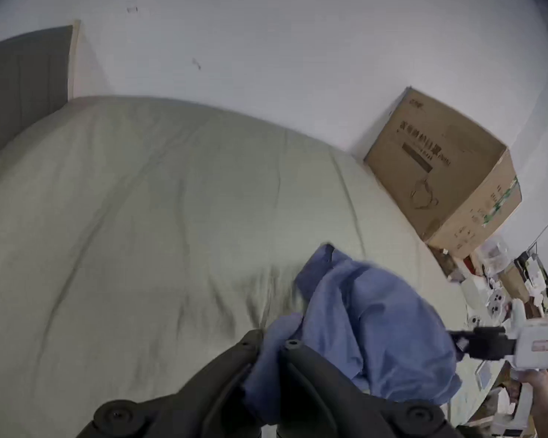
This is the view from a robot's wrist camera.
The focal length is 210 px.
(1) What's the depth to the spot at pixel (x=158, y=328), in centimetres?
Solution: Close to 18.6 centimetres.
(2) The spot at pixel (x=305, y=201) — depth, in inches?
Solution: The depth is 19.1 inches.
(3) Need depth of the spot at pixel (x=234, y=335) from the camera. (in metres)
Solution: Close to 0.216 metres.
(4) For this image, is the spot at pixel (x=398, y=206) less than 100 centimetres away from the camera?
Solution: yes
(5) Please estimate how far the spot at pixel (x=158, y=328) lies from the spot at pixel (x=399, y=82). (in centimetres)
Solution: It's about 125.3 centimetres.
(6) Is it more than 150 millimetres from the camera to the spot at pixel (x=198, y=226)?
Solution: yes
